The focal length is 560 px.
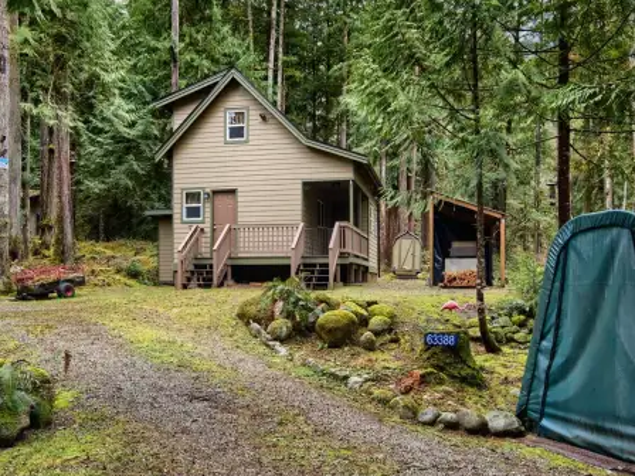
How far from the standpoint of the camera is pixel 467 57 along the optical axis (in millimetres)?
8438

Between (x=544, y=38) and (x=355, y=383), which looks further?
(x=544, y=38)

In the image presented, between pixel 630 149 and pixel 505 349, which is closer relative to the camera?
pixel 505 349

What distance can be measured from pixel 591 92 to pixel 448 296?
8.32 metres

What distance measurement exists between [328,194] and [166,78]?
38.8 ft

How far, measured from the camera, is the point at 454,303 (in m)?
12.0

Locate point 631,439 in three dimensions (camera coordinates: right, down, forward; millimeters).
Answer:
(2777, 1787, 4980)

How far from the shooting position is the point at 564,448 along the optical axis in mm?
5346

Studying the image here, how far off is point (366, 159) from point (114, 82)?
10674mm

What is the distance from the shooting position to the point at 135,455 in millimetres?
4076

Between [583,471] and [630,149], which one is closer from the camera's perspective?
[583,471]

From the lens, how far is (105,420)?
4.88 metres

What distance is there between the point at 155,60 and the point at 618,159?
2242cm

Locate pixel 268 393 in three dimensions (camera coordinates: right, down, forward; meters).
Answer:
(-0.54, 1.72, 6.23)

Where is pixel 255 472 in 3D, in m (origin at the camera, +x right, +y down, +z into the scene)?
(-0.43, 1.64, 3.93)

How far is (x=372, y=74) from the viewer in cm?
938

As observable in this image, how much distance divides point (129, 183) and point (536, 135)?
1903cm

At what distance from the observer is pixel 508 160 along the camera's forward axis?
320 inches

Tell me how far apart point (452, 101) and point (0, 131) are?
30.5 ft

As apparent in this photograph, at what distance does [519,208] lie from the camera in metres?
29.4

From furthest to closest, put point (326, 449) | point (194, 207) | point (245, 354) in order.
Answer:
point (194, 207) → point (245, 354) → point (326, 449)

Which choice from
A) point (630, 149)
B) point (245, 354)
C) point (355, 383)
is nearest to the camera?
point (355, 383)

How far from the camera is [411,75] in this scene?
28.3ft
